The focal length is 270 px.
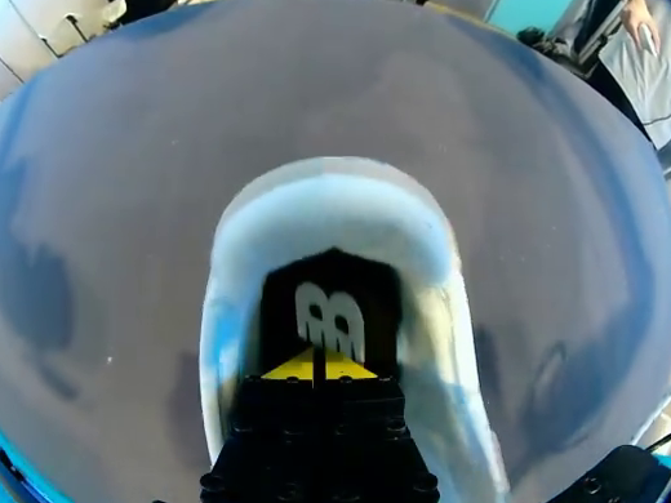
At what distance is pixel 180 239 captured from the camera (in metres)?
0.153

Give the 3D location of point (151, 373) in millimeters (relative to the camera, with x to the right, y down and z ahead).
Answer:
(-119, 81, 136)

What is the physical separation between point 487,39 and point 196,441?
1.589 ft

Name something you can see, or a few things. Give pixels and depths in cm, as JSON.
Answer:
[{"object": "insole", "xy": [329, 305], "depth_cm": 10.9}]

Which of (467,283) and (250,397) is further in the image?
(467,283)

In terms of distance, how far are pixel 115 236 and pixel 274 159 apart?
12.9 centimetres

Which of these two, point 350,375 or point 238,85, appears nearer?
point 350,375

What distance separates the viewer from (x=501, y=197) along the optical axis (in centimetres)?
17.6

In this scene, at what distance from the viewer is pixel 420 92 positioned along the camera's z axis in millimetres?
188

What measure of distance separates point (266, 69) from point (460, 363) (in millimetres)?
232

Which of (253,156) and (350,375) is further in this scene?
(253,156)

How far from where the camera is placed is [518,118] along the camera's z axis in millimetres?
195

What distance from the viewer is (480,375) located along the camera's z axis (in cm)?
15.3

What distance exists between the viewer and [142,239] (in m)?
0.151

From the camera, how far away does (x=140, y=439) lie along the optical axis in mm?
125

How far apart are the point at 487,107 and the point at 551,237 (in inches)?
4.95

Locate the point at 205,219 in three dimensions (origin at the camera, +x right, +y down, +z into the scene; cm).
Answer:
(-8.1, -2.0, 15.7)

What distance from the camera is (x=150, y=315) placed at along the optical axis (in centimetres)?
14.3
